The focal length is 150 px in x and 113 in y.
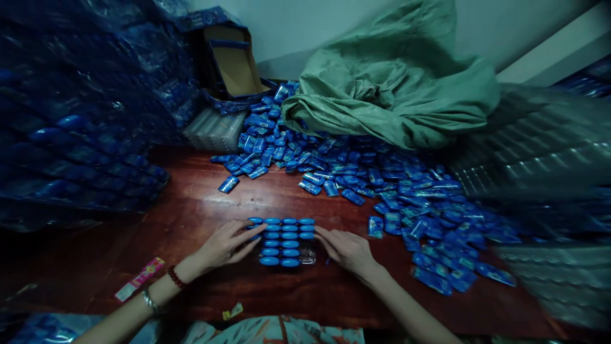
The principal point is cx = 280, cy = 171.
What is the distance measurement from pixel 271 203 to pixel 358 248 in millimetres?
250

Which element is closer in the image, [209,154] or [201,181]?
[201,181]

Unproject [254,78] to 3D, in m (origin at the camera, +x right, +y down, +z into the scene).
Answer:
(-0.089, -0.421, 0.515)

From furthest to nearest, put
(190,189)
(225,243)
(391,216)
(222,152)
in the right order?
(222,152) → (190,189) → (391,216) → (225,243)

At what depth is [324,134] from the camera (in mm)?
469

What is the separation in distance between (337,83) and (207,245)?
22.25 inches

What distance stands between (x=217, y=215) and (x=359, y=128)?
45.8 centimetres

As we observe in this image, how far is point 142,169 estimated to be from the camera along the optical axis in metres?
0.374

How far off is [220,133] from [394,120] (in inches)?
18.02

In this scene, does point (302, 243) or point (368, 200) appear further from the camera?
point (368, 200)

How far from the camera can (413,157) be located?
0.459m

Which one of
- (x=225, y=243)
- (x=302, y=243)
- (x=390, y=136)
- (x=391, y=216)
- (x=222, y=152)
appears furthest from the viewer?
(x=222, y=152)

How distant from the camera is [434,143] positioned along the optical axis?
39.6 cm

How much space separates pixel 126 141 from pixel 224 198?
1.213 ft

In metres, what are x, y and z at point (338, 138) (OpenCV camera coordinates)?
(0.191, -0.138, 0.489)

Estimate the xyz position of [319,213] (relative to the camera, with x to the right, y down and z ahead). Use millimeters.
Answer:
(114, 163, 433)

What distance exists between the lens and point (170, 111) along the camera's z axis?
0.415 m

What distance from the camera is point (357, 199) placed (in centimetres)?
45.2

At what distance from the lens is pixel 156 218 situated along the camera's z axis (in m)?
0.401

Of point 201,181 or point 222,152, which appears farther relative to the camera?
point 222,152

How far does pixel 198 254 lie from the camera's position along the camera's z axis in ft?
0.898

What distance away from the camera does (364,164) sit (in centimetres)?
47.3

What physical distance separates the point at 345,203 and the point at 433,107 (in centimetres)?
39.5
